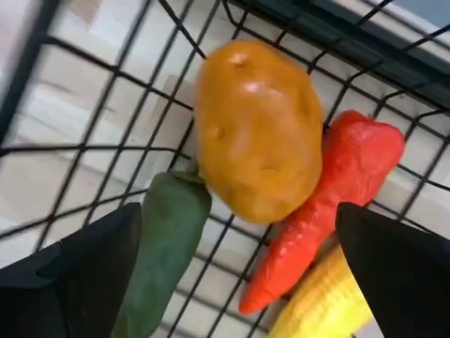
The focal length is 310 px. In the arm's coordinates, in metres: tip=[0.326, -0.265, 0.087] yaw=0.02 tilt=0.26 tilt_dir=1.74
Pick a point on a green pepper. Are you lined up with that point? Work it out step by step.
Green pepper: at (176, 205)
Where the gripper would land: (242, 198)
Offset right in the image ≈ -0.035 m
Offset up in the image ≈ -0.007 m
Image right, in the arm's axes = (cos(yaw), sin(yaw)) = (cos(0.02), sin(0.02)) = (1.000, 0.020)
Image up, in the arm's axes = (-sin(yaw), cos(yaw)) = (-0.020, 1.000)
Move = offset right × image right + offset up × image up = -0.035 × (1.000, 0.020) + (-0.007) × (-0.020, 1.000) = (-0.035, -0.008) m
Target = tip + move = (0.326, -0.265) + (-0.035, -0.008) = (0.291, -0.273) m
Distance to move = √((-0.035)² + (-0.008)²) = 0.036 m
Lined up (within 0.02 m)? 0.036 ≥ 0.02, so no
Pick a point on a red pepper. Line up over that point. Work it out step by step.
Red pepper: at (364, 144)
Where the gripper would land: (242, 198)
Offset right in the image ≈ 0.066 m
Offset up in the image ≈ 0.026 m
Image right, in the arm's axes = (cos(yaw), sin(yaw)) = (cos(0.02), sin(0.02)) = (1.000, 0.020)
Image up, in the arm's axes = (-sin(yaw), cos(yaw)) = (-0.020, 1.000)
Move = offset right × image right + offset up × image up = 0.066 × (1.000, 0.020) + 0.026 × (-0.020, 1.000) = (0.065, 0.027) m
Target = tip + move = (0.326, -0.265) + (0.065, 0.027) = (0.391, -0.238) m
Distance to move = √(0.065² + 0.027²) = 0.070 m
Lined up already (within 0.02 m)? 0.070 ≥ 0.02, so no
